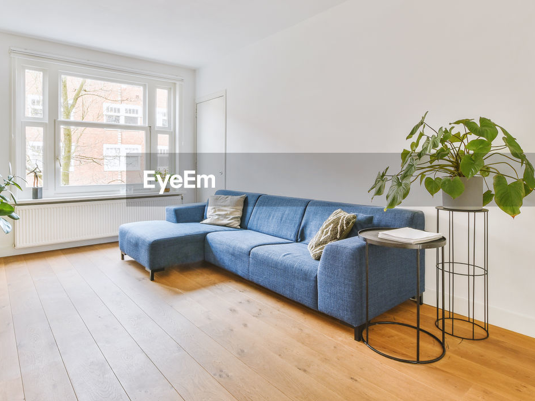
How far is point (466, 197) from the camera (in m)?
1.96
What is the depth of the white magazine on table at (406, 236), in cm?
196.1
